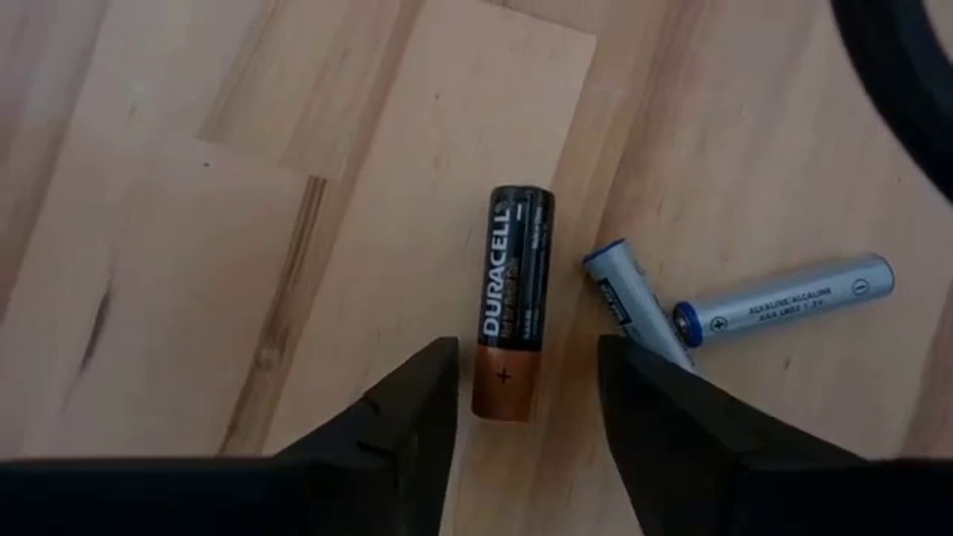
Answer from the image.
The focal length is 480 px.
> sideways and vertical correction to aim the gripper at the copper-and-black cylindrical battery at [521, 203]? (in mm)
Left 2 mm and up 35 mm.
